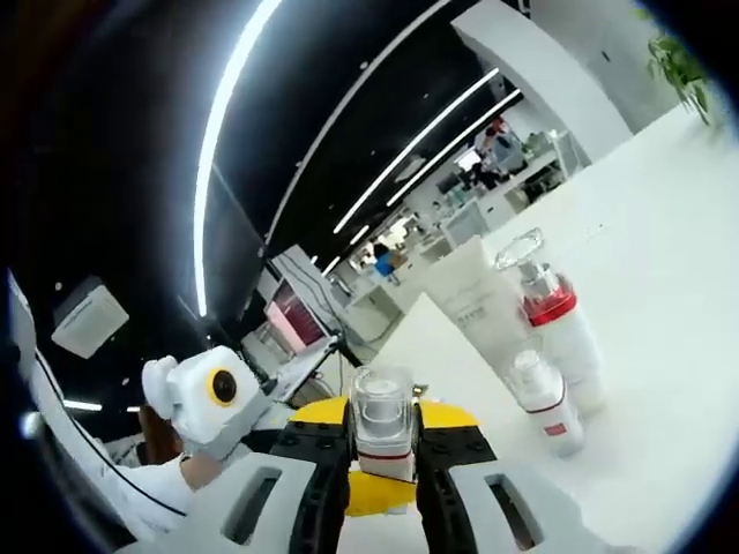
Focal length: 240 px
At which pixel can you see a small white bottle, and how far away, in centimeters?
(543, 403), 12 cm
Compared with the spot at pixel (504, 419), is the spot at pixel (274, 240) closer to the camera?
No.
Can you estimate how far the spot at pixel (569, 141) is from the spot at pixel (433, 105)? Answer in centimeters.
310
